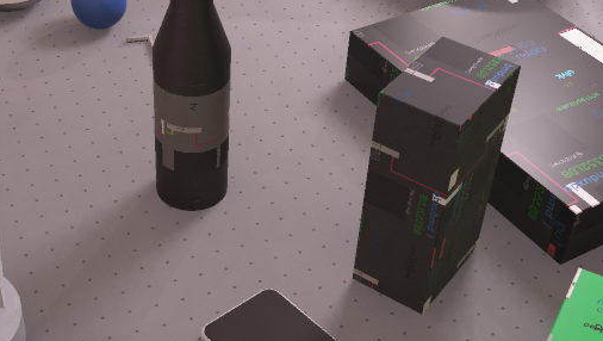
- The box at pixel (431, 169): less than 40 centimetres from camera?
a. No
b. Yes
- a.
- The ball at pixel (99, 0): less than 200 centimetres from camera?
a. No
b. Yes
- b.
- The point at (360, 247): less than 120 centimetres from camera?
a. Yes
b. No
- a.
- The point at (468, 1): less than 55 centimetres from camera?
a. No
b. Yes
- a.
- The point at (368, 67): less than 70 centimetres from camera?
a. Yes
b. No
- b.
- The point at (490, 247): less than 50 centimetres from camera?
a. Yes
b. No
- b.
